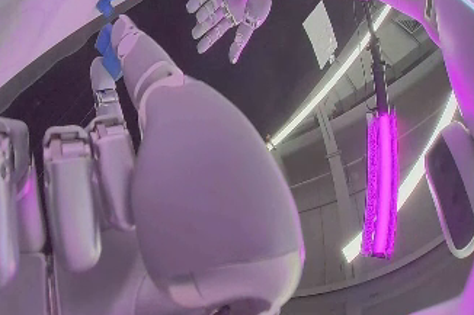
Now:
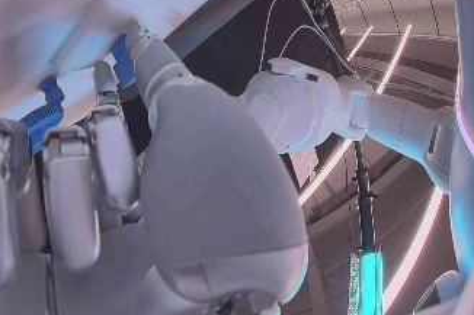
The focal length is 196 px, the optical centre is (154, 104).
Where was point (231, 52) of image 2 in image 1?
out of view
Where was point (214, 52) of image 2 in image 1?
out of view
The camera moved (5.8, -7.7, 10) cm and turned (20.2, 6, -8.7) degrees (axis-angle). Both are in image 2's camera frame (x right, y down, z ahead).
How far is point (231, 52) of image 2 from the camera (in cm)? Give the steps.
Match in image 1: out of view, so can't triangulate
Estimated depth ≈ 67.2 cm
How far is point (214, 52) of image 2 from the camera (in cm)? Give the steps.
Match in image 1: out of view, so can't triangulate
Estimated depth ≈ 68.6 cm
